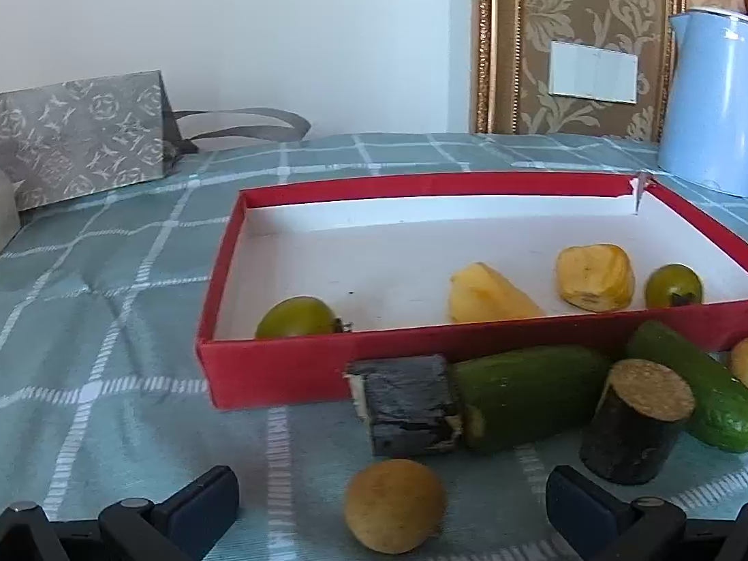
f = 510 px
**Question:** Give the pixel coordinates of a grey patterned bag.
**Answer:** 57,134

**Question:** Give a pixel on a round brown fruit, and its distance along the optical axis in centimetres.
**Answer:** 396,513, 13.9 cm

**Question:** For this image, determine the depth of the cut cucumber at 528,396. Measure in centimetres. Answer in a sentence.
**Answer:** I'd estimate 16.9 cm.

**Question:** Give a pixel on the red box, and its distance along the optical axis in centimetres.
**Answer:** 276,367, 18.7 cm

